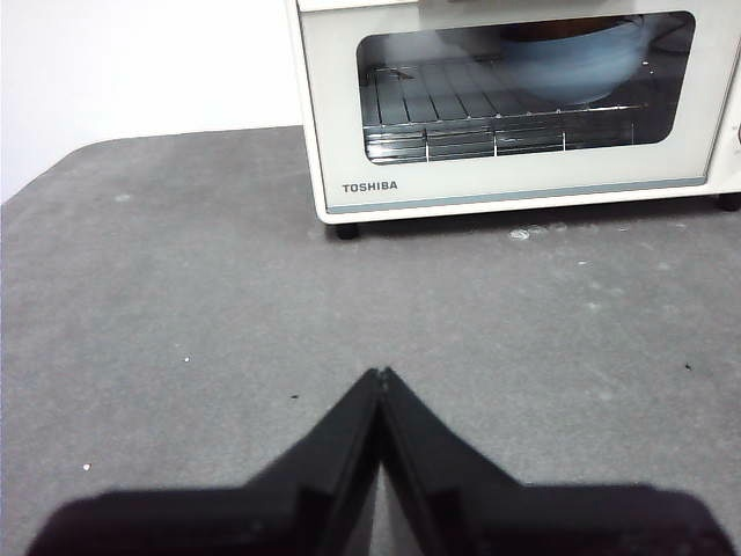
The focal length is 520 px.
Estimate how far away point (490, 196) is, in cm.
40.0
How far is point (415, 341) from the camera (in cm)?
32.2
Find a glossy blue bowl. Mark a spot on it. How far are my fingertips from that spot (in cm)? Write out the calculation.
Where the fingertips would meet: at (379, 384), depth ~ 13.3 cm
Glossy blue bowl: at (574, 70), depth ~ 36.0 cm
Ahead = object depth - fingertip depth = 36.0 - 13.3 = 22.7 cm
Right of the fingertips ~ 13.3 cm
Down from the fingertips ~ -16.9 cm
Straight-line distance = sqrt(ahead**2 + right**2 + down**2) = sqrt(22.7**2 + 13.3**2 + (-16.9)**2) = 31.3 cm
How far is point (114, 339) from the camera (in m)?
0.346
